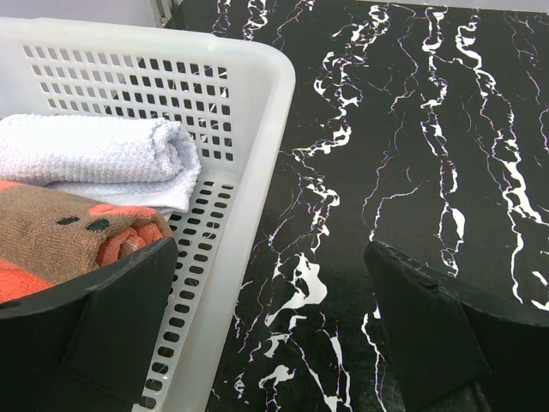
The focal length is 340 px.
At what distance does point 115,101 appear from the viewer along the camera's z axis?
10.43 inches

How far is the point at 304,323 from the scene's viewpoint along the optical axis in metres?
0.223

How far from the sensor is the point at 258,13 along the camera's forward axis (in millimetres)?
442

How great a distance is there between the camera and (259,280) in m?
0.240

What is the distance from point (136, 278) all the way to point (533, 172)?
0.324 m

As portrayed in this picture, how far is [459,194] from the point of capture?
0.274m

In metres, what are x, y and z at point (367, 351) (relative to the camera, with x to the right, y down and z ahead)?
(0.058, 0.091, 0.212)

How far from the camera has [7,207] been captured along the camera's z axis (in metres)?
0.193

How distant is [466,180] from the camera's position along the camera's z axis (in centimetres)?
28.2

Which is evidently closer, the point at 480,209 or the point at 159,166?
the point at 159,166

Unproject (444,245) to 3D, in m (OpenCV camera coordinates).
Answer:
(0.127, 0.028, 0.250)

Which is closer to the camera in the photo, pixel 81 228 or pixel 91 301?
pixel 91 301

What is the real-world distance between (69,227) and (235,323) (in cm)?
11.7

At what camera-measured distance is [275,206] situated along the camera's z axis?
0.275m

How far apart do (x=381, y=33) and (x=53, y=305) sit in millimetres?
445

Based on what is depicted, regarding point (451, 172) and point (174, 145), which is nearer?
point (174, 145)

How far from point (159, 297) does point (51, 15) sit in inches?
13.31

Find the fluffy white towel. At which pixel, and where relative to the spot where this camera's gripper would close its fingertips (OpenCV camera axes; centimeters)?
(94, 154), offset (-12.5, -5.7, 8.4)
